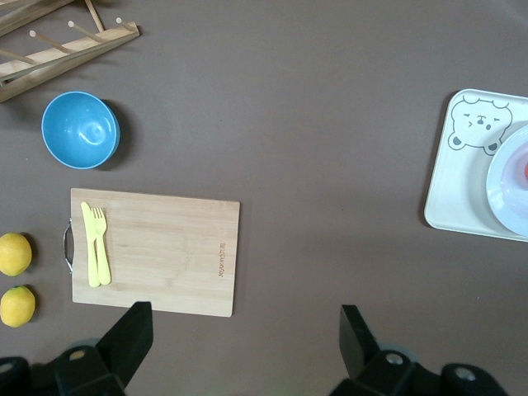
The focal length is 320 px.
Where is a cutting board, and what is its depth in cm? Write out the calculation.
Pixel: (171, 245)
Endpoints: (74, 245), (235, 259)
Size in pixels = sqrt((235 - 74)**2 + (259 - 245)**2) = 162 px
Real size ~ 32.5 cm
Distance from the camera = focal length * real size / size in pixels = 320 * 32.5 / 162 = 64.2 cm
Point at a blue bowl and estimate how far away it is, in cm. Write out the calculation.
Pixel: (79, 124)
Endpoints: (53, 156), (105, 104)
Size in pixels = sqrt((105 - 53)**2 + (156 - 104)**2) = 74 px
Real size ~ 13.2 cm
Distance from the camera = focal length * real size / size in pixels = 320 * 13.2 / 74 = 57.1 cm
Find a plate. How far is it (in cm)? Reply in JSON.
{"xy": [506, 181], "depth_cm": 61.4}
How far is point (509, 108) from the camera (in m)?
0.595
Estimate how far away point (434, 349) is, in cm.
67.0
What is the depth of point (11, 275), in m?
0.623
